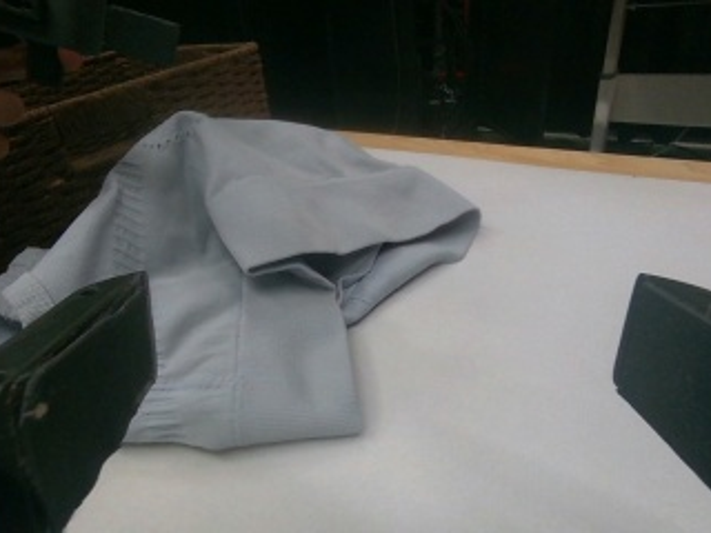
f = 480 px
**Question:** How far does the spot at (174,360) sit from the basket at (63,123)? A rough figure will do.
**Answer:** 25 cm.

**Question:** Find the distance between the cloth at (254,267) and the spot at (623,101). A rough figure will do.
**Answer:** 168 cm.

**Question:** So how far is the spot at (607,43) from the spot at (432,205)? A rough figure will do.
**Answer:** 148 cm.

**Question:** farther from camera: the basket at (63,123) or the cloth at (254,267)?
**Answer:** The basket.

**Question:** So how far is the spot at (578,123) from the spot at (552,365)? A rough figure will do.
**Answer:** 169 cm.

